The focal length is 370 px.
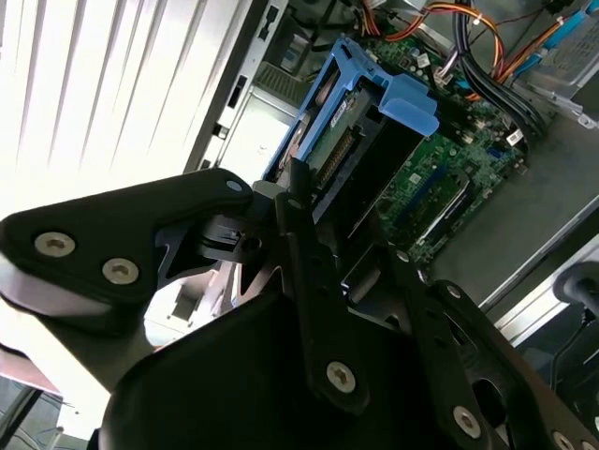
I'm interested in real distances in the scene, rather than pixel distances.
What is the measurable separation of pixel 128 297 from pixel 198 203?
0.117 ft

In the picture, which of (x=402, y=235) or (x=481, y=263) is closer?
(x=481, y=263)

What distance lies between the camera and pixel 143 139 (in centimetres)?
48.6

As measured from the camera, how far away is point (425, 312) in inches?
3.69

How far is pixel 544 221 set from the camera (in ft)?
1.26

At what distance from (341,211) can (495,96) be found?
317 mm

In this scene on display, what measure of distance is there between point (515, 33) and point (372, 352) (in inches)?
18.10

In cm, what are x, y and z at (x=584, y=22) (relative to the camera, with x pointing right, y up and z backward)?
(25.4, 17.8, -32.7)

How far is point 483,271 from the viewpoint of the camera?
1.421ft

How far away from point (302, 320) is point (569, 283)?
0.66 metres

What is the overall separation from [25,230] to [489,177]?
51.2 cm

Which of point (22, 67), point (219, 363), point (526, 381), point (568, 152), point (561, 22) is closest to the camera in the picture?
point (219, 363)

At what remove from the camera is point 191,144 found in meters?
0.31

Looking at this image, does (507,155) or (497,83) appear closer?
(497,83)

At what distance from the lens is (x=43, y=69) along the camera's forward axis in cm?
44.3

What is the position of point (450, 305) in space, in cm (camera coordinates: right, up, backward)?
(4.6, -2.5, -11.0)

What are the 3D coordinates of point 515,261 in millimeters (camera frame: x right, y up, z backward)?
(230, -40, -390)

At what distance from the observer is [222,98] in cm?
29.1

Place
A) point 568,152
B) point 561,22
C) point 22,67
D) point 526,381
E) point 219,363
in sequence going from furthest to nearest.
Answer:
point 22,67, point 568,152, point 561,22, point 526,381, point 219,363

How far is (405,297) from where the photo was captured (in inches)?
3.82

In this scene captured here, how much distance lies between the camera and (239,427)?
57 mm

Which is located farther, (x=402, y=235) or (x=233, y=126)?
(x=402, y=235)

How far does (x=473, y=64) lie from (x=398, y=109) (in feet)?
0.98
